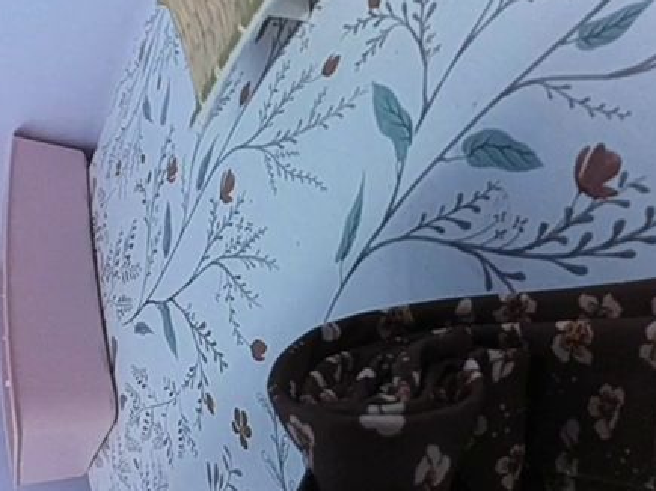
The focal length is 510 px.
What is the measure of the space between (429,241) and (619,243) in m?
0.05

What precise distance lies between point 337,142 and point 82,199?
1.220 ft

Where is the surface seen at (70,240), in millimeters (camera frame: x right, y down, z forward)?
(-228, -2, 417)

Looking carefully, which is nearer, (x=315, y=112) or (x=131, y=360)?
(x=315, y=112)

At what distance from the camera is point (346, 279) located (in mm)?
160

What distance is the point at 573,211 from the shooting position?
101 mm

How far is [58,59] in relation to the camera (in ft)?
1.32

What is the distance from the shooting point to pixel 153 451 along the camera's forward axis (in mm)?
304

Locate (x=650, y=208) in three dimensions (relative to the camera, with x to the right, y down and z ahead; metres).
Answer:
(0.063, -0.007, 0.087)

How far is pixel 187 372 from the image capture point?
255 mm

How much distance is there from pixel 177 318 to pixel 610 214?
0.743ft

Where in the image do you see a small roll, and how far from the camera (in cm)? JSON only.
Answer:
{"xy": [410, 428], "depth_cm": 6.6}

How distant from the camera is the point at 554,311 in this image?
101 millimetres

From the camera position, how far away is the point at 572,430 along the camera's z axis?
0.297 feet

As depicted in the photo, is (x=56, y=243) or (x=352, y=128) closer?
(x=352, y=128)

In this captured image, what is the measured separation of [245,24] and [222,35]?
40mm

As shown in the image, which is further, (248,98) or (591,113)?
(248,98)

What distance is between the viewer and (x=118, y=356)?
36.4cm
